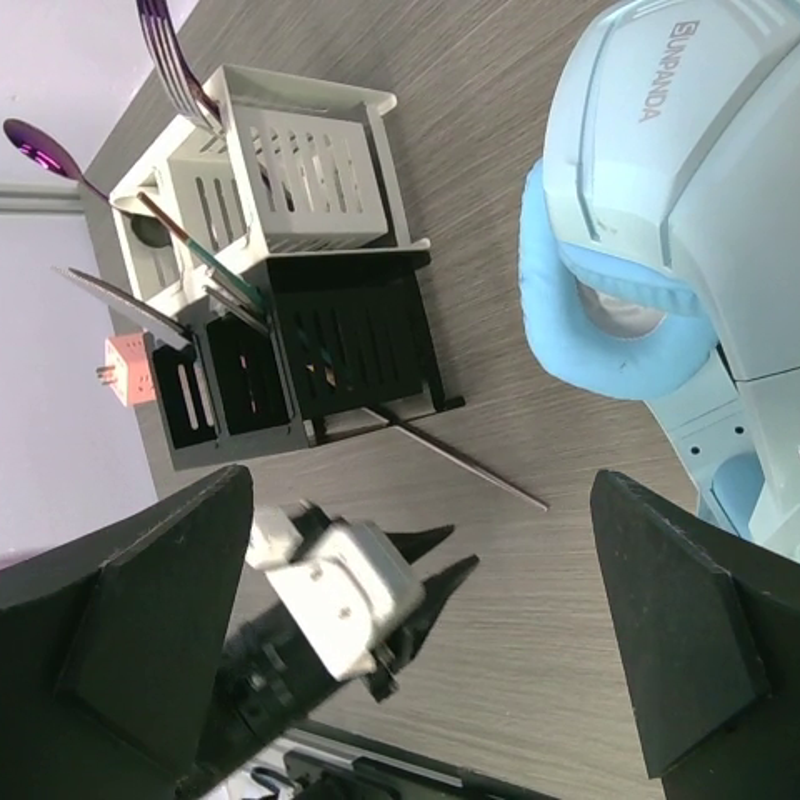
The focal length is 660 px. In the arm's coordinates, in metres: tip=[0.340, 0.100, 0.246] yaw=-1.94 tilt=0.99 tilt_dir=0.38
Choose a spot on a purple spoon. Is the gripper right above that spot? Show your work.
Purple spoon: at (37, 145)
Where the gripper would land: (775, 368)
Offset right in the image ≈ -0.427 m
Offset up in the image ≈ 0.122 m
Image right, in the arm's axes = (cos(yaw), sin(yaw)) = (cos(-1.94), sin(-1.94)) = (-0.361, -0.933)
Image up, in the arm's axes = (-sin(yaw), cos(yaw)) = (0.933, -0.361)
Move = offset right * image right + offset up * image up = -0.427 * (-0.361, -0.933) + 0.122 * (0.933, -0.361) = (0.268, 0.354) m
New position = tip + move = (0.340, 0.100) + (0.268, 0.354) = (0.608, 0.454) m
Length of the move = sqrt(0.268^2 + 0.354^2) = 0.444 m
Lined up (within 0.02 m)? 0.444 >= 0.02, so no
